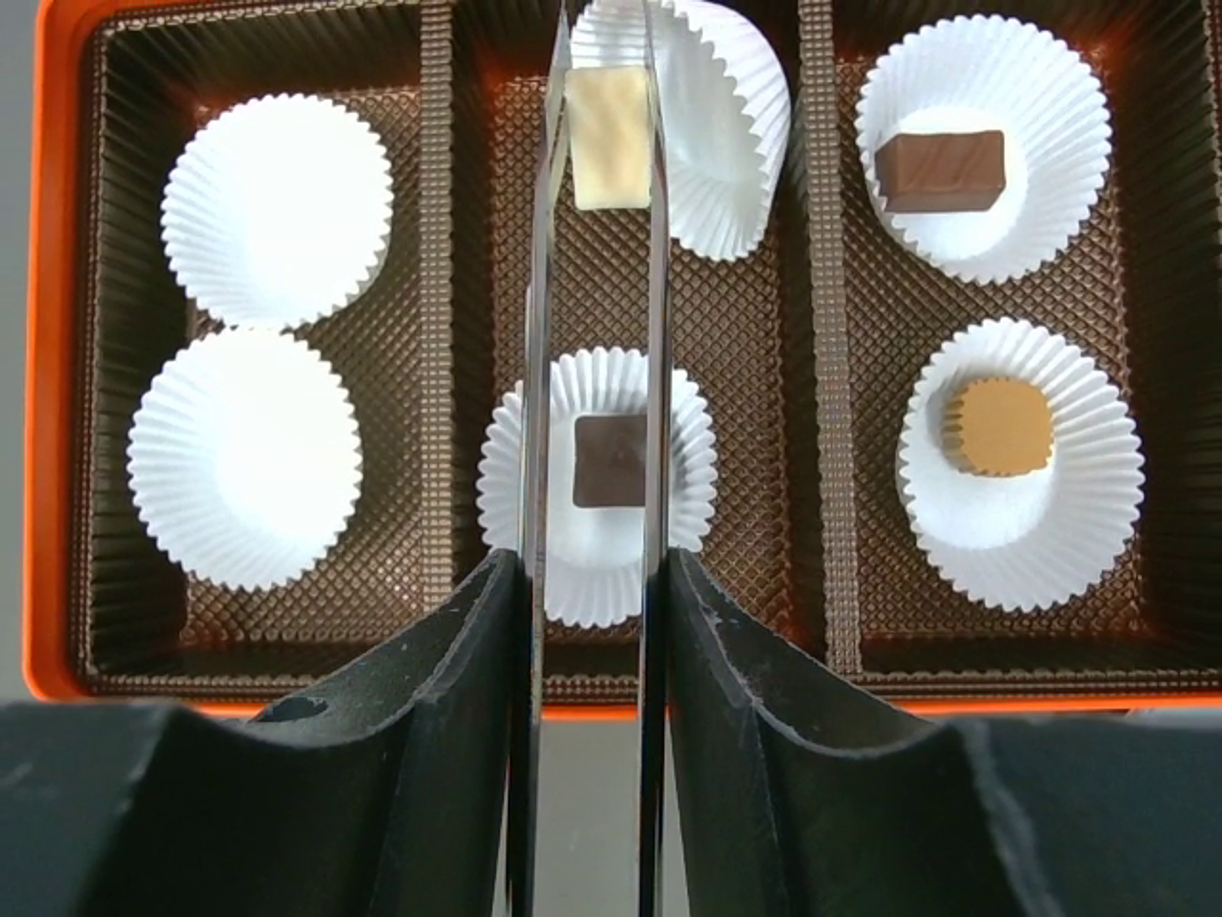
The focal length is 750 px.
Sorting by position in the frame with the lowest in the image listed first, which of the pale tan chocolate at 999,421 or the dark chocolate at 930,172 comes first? the pale tan chocolate
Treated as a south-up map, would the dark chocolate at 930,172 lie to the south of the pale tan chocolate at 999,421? yes
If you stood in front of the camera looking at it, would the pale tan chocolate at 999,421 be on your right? no
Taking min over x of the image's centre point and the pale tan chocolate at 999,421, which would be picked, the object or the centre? the centre
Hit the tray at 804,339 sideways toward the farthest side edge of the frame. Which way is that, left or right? left
